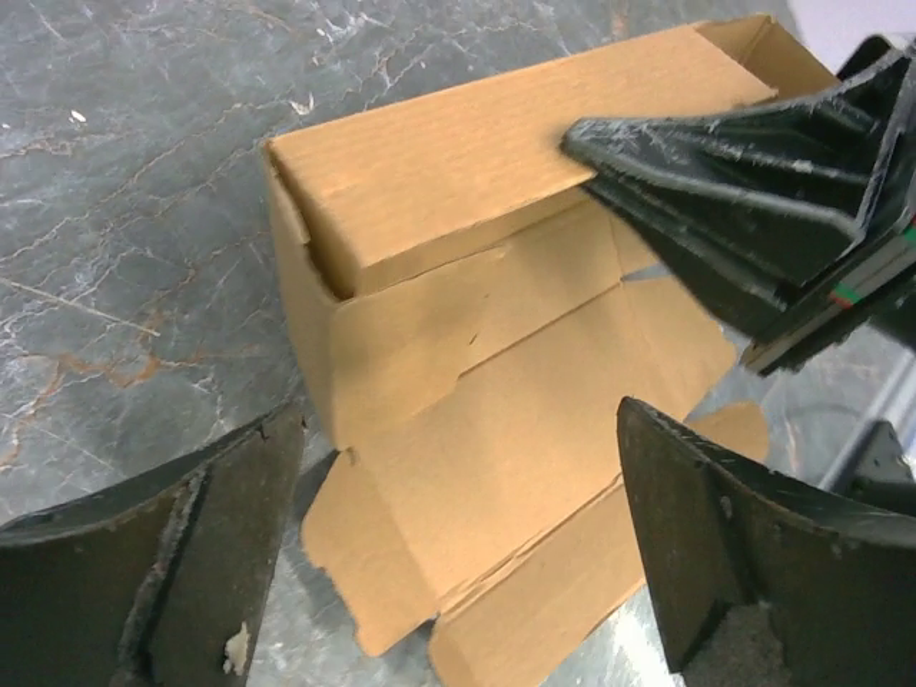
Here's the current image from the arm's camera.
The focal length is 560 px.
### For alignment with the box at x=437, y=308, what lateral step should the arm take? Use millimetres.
left by 7

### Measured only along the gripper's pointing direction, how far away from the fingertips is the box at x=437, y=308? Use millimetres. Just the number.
40

